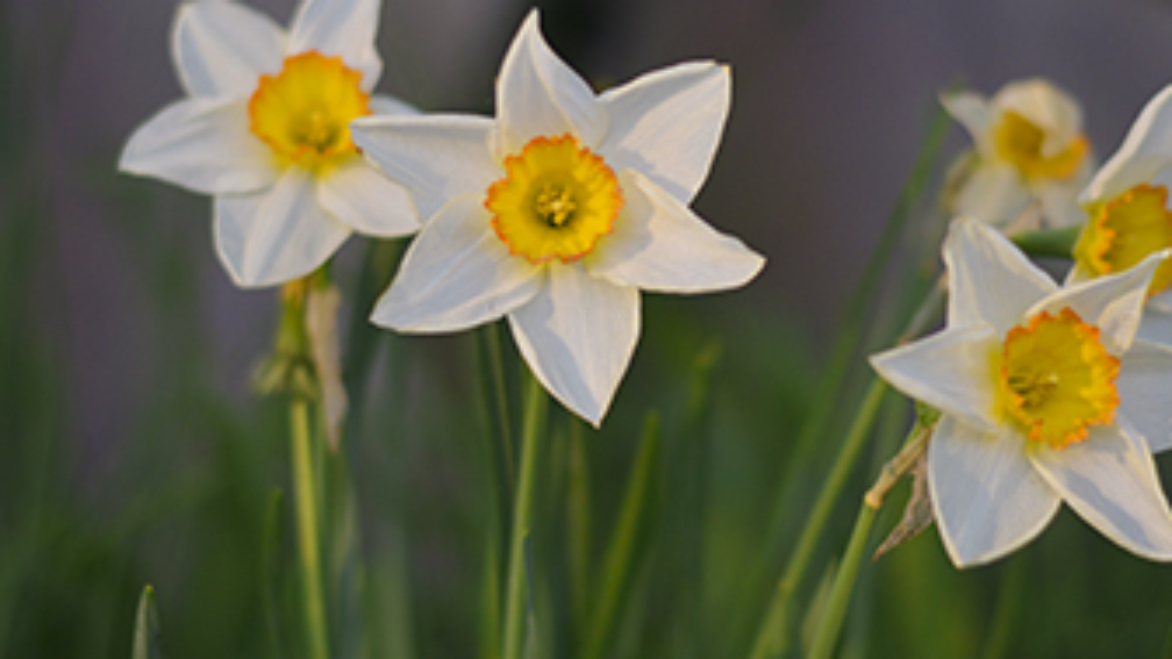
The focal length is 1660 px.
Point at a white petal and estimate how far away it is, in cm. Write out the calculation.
Location: (455, 277)
Edge pixels: (374, 322), (504, 245)
Span in pixels = √((504 - 374)² + (322 - 245)²) = 151 px
Physical span ≈ 2.8 cm
Depth = focal length × physical span / span in pixels = 1660 × 2.8 / 151 = 30.8 cm
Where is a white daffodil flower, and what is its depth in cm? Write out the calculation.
Location: (559, 214)
Edge pixels: (374, 308), (720, 137)
Span in pixels = √((720 - 374)² + (308 - 137)²) = 386 px
Physical span ≈ 7.3 cm
Depth = focal length × physical span / span in pixels = 1660 × 7.3 / 386 = 31.4 cm
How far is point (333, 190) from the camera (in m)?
0.33
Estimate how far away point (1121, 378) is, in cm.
31.8
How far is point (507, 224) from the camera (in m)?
0.31
